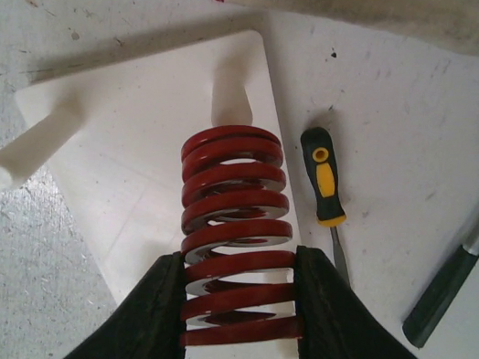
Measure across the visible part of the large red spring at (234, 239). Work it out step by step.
True size ≈ 5.6 cm
Endpoints: (227, 126), (241, 342)
Size in pixels = √((241 − 227)² + (342 − 126)²) = 216 px
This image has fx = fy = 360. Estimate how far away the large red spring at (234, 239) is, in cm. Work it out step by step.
Distance = focal length × true size ÷ size in pixels = 360 × 5.6 ÷ 216 = 9.3 cm
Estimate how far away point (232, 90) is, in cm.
15.8
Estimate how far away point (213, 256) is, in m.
0.099
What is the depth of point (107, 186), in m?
0.194
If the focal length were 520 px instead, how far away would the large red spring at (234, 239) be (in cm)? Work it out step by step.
Distance = focal length × true size ÷ size in pixels = 520 × 5.6 ÷ 216 = 13.5 cm
